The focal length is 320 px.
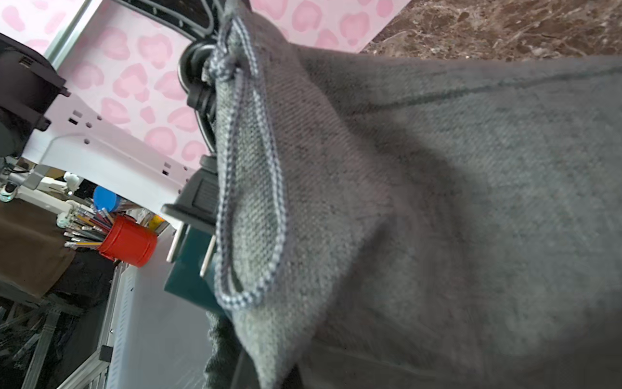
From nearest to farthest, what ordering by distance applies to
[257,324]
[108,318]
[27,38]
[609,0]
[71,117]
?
[257,324]
[71,117]
[609,0]
[27,38]
[108,318]

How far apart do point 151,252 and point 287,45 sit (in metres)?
0.794

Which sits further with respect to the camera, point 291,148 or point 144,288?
point 144,288

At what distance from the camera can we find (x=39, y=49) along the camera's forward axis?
1.631 feet

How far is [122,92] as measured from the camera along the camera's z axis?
1.937 ft

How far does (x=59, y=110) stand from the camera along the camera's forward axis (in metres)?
0.280

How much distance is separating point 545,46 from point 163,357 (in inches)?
27.04

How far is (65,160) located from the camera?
0.290 m

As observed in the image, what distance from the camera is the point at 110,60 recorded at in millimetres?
549

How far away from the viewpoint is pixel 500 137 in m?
0.120

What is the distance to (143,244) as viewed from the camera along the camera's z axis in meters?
0.751

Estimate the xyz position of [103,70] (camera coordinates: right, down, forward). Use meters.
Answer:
(-0.400, -0.222, 0.555)

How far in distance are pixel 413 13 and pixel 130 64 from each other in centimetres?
52.3

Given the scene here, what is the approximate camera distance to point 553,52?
380mm

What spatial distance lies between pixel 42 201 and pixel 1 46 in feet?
3.501

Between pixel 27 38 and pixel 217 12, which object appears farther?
pixel 27 38

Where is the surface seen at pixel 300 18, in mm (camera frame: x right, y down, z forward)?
(-23, -322, 612)

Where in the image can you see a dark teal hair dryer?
(189, 277)
